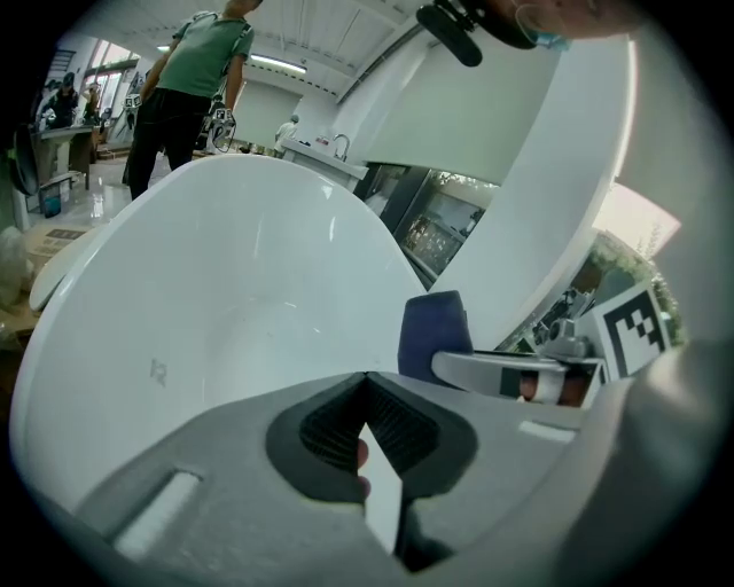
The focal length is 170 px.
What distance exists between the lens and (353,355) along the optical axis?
0.544 metres

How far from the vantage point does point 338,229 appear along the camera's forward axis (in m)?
0.685

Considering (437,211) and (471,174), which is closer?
(471,174)

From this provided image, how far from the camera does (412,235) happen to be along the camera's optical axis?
124.3 centimetres

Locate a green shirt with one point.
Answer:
[188, 80]

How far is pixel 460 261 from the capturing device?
40.5cm

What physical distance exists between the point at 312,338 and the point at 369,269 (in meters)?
0.354

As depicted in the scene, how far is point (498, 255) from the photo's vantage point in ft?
1.078

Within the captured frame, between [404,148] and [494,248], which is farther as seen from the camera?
[404,148]

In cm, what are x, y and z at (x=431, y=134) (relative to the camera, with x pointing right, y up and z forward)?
(36.0, 86.5, 73.0)

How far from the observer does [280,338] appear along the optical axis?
23.84 inches

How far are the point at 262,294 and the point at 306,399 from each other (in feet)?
2.330

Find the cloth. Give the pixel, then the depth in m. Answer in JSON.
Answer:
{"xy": [435, 334], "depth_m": 0.156}

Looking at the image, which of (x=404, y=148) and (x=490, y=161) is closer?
(x=490, y=161)

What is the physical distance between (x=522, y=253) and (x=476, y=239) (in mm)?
117

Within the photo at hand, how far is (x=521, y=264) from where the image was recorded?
0.937ft

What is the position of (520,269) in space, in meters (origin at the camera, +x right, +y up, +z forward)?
(0.315, 0.043, 0.287)

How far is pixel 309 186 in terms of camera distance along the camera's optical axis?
667mm

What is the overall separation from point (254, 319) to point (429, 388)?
0.711 metres
